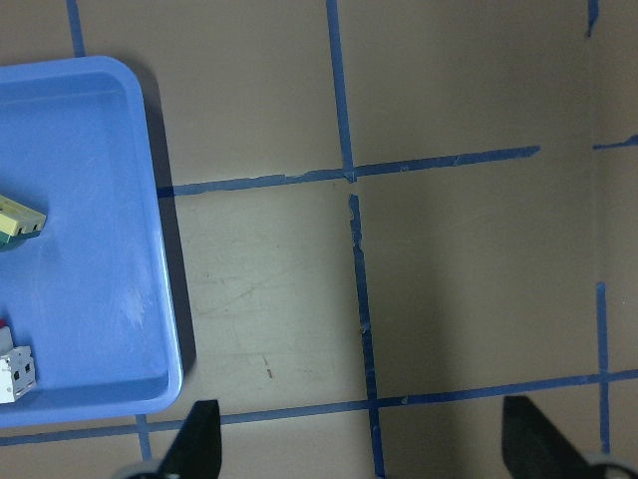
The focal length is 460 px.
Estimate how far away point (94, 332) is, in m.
0.46
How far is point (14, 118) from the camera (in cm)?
43.4
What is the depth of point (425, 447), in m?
0.48
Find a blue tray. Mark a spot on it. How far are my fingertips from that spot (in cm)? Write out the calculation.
Where the fingertips would meet: pixel (357, 407), depth ≈ 16.0 cm
Blue tray: pixel (163, 298), depth ≈ 42.9 cm
Forward = object depth − fingertip depth = 42.9 − 16.0 = 26.9 cm
Right of the fingertips ≈ -15.9 cm
Down from the fingertips ≈ -0.4 cm
Distance = √(forward² + right² + down²) = √(26.9² + (-15.9)² + (-0.4)²) = 31.3 cm
